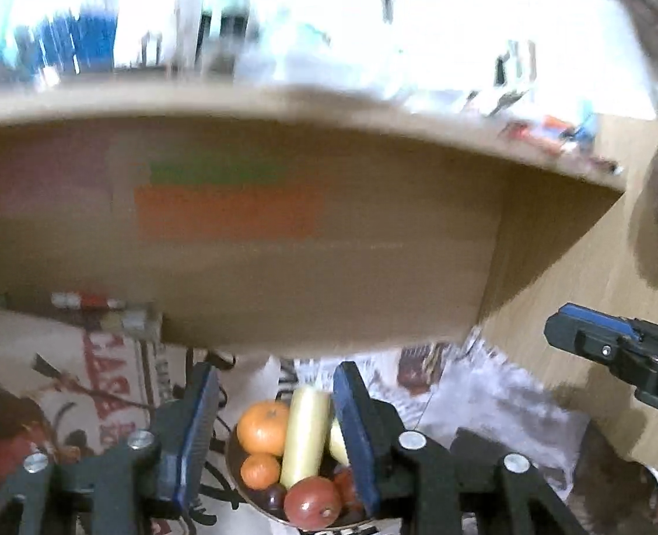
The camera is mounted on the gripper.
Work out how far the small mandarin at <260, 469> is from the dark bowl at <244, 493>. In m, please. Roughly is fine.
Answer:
0.03 metres
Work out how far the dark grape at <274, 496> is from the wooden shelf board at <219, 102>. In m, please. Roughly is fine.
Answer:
0.30 metres
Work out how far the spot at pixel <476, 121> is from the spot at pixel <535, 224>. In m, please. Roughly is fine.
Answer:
0.33 metres
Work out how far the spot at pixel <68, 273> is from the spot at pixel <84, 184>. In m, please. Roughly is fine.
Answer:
0.11 metres
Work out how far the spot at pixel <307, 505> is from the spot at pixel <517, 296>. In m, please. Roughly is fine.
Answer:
0.43 metres
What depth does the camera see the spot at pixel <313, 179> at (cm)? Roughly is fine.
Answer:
41 centimetres
